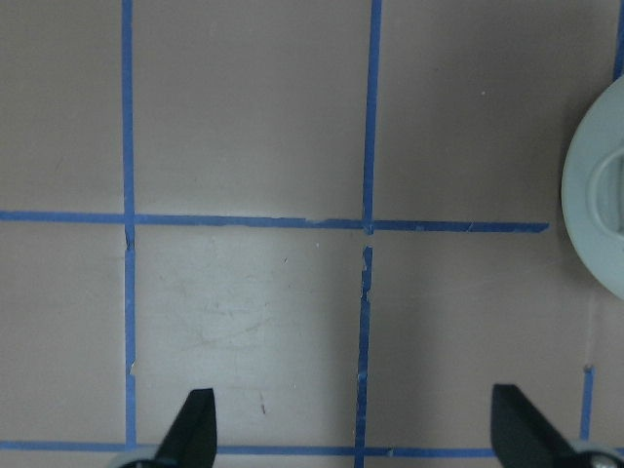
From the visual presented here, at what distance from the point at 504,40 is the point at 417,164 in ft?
0.484

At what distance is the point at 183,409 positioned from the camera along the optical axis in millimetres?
130

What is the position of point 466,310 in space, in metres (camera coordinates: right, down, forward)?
(0.155, 0.080, 0.464)

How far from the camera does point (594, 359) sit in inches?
18.45

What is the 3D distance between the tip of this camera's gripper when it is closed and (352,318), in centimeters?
30.5

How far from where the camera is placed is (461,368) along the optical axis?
46.8 cm

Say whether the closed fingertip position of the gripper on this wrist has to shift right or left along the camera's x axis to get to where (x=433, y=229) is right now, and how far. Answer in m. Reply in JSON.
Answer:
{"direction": "right", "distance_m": 0.106}

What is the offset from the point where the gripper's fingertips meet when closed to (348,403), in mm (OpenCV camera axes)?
(22, 119, 309)

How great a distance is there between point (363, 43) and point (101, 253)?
13.21 inches

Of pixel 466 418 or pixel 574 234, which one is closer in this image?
pixel 574 234

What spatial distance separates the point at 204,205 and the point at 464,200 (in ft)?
0.862

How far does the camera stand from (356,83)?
446mm

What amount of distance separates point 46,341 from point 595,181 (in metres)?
0.554

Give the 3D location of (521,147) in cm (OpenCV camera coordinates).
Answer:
(20.5, -8.6, 45.2)

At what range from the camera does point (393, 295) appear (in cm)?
46.2

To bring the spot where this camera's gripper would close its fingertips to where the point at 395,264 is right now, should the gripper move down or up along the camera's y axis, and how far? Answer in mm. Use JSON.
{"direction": "up", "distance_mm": 26}

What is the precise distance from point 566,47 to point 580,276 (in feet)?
0.756

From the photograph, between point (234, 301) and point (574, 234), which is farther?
point (234, 301)

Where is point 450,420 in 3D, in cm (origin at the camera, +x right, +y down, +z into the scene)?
(14.1, 19.7, 47.2)

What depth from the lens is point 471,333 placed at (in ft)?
1.529

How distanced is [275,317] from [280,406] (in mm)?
94

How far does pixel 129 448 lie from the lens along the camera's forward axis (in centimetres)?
47.1

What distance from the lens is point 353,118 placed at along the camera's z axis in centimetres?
44.9

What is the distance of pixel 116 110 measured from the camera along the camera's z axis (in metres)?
0.446
